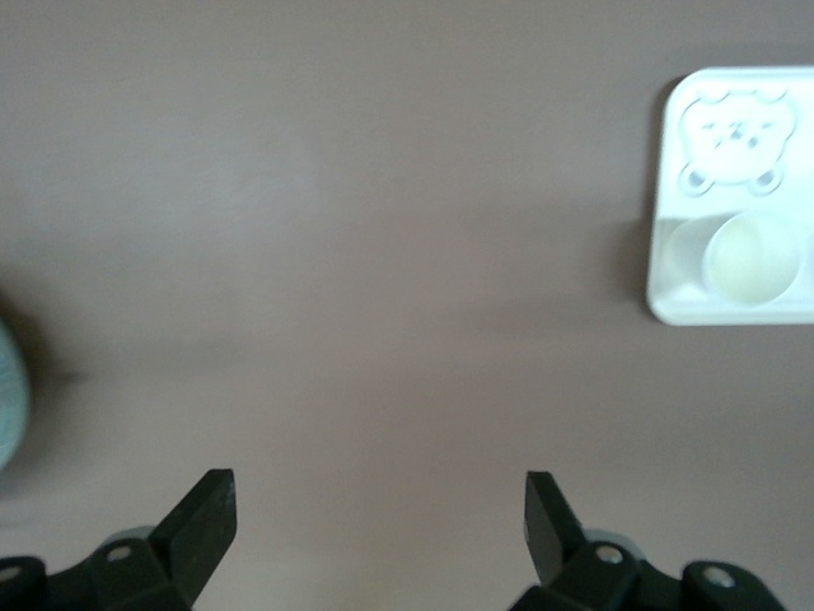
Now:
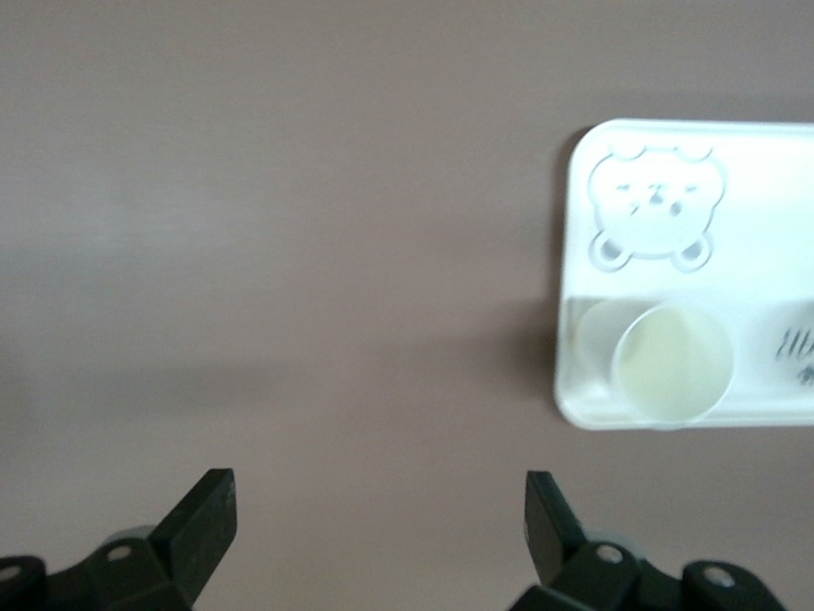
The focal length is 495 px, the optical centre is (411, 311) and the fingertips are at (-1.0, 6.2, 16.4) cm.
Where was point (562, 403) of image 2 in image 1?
[654, 304]
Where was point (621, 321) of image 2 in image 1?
[705, 236]
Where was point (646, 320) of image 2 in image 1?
[725, 235]
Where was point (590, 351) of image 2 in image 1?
[678, 262]
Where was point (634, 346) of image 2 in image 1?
[717, 254]
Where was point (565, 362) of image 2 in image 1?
[656, 271]
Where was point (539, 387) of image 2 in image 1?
[634, 293]
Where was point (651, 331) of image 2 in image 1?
[732, 243]
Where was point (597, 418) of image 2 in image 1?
[683, 316]
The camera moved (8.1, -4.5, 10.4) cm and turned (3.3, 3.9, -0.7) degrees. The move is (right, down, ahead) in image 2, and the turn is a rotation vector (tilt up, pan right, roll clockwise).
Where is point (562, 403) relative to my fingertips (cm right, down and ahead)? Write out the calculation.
Match in image 1: (654, 304)
Lens distortion: small
Corrected for the turn = (654, 304) rotated by (-3.3, -3.9, 0.7) degrees = (614, 335)
Shift in y = 335 − 403 = -68 px
Pixels from centre = 335 − 311 = 24 px
Depth = (focal length × move down − pixels from centre × move ahead) ÷ shift = (495 × (-4.5) − 24 × 10.4) ÷ (-68) = (-2227.5 − 249.6) ÷ (-68) = -2477.1 ÷ (-68) = 36.4 cm
Right of the camera ≈ 11.3 cm
Down from the camera ≈ 6.8 cm
From the fingertips = (right, down, depth) − fingertips = (11.3, 6.8, 36.4) − (-1.0, 6.2, 16.4) = (12.3, 0.6, 20.0) cm
Would the fingertips close on that exact spot? no
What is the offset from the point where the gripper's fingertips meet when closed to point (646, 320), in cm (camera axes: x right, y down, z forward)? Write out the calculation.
Match in image 1: (725, 235)
Lens distortion: small
Corrected for the turn = (725, 235) rotated by (-3.3, -3.9, 0.7) degrees = (678, 270)
Shift in y = 270 − 320 = -50 px
Pixels from centre = 270 − 311 = -41 px
Depth = (focal length × move down − pixels from centre × move ahead) ÷ shift = (495 × (-4.5) − (-41) × 10.4) ÷ (-50) = (-2227.5 − (-426.4)) ÷ (-50) = -1801.1 ÷ (-50) = 36.0 cm
Right of the camera ≈ 17.3 cm
Down from the camera ≈ 0.7 cm
From the fingertips = (right, down, depth) − fingertips = (17.3, 0.7, 36.0) − (-1.0, 6.2, 16.4) = (18.3, -5.5, 19.6) cm
Would the fingertips close on that exact spot? no
